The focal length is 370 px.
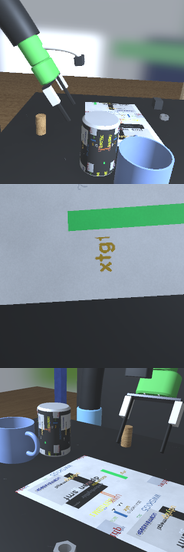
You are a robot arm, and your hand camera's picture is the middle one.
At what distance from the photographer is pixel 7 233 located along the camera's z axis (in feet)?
0.64

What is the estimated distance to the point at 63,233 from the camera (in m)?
0.19

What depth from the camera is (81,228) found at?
0.625 feet

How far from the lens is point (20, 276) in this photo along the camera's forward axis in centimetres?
18.9

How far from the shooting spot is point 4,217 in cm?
19.6

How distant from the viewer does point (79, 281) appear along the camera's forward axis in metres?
0.19
